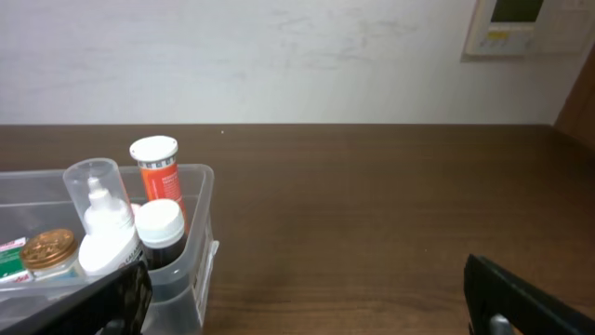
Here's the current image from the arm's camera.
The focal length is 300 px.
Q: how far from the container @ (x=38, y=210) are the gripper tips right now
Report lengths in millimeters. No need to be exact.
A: Roughly 329 mm.
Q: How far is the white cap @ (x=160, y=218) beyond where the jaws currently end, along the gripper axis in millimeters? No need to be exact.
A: Roughly 97 mm.
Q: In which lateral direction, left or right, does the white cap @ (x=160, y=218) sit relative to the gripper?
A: Left.
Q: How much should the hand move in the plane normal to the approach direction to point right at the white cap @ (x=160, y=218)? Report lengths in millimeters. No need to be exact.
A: Left 91 mm; down 45 mm.
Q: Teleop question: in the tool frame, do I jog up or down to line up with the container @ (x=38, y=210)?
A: Down.
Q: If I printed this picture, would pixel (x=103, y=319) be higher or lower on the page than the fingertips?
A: Lower.
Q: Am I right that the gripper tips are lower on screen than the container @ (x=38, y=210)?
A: Yes.
